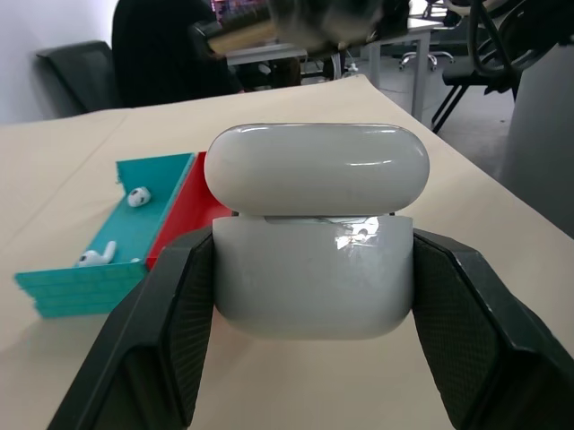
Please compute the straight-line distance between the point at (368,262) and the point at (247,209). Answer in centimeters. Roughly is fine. 3 cm.
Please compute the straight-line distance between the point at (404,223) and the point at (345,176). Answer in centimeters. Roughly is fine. 2 cm.
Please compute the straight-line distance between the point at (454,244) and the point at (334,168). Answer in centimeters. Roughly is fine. 3 cm.
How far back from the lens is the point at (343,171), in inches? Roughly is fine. 3 in.
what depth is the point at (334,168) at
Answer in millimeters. 82 mm.
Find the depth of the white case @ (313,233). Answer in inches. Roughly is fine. 3 in.
